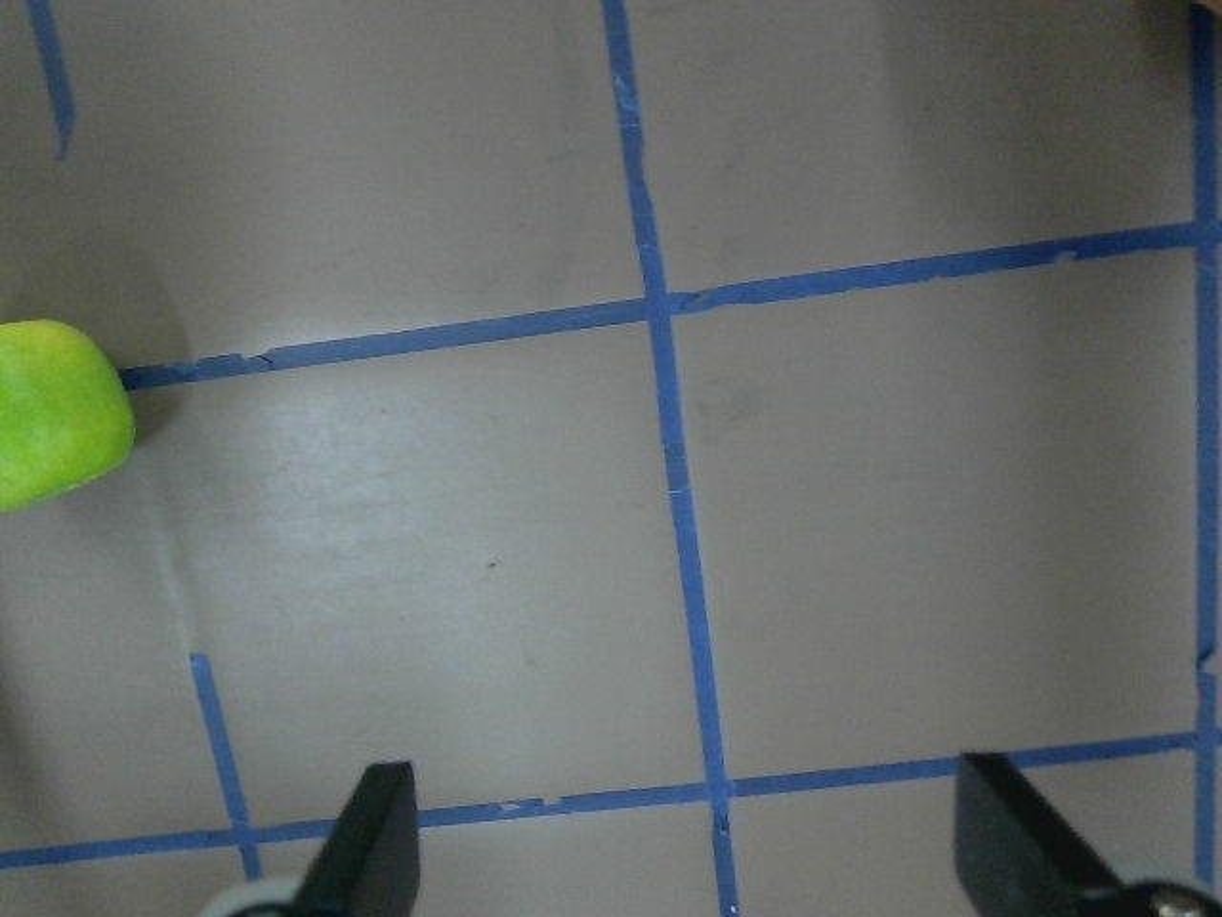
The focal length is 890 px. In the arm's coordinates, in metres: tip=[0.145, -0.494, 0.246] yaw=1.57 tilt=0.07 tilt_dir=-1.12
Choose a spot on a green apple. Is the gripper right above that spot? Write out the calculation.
Green apple: at (65, 409)
Where the gripper would land: (675, 505)
Gap right in the picture ≈ -0.242 m
Gap up in the picture ≈ 0.055 m
Picture right, in the arm's axes = (cos(yaw), sin(yaw)) = (cos(1.57), sin(1.57)) = (0.001, 1.000)
Picture up, in the arm's axes = (-sin(yaw), cos(yaw)) = (-1.000, 0.001)
Move = gap right × picture right + gap up × picture up = -0.242 × (0.001, 1.000) + 0.055 × (-1.000, 0.001) = (-0.055, -0.242) m
Goal = tip + move = (0.145, -0.494) + (-0.055, -0.242) = (0.090, -0.736) m
Length of the move = √((-0.055)² + (-0.242)²) = 0.248 m
Lined up (within 0.02 m)? 0.248 ≥ 0.02, so no
